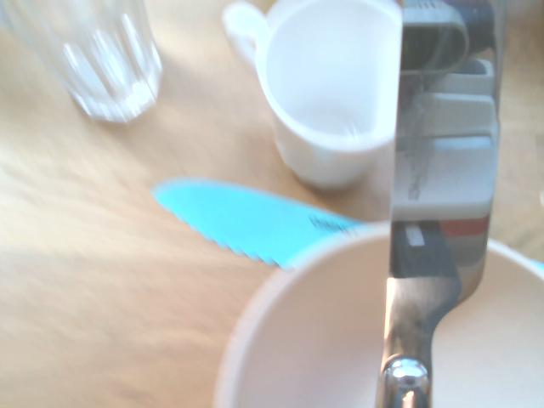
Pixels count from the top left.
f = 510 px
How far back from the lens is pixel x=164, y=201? 320 millimeters
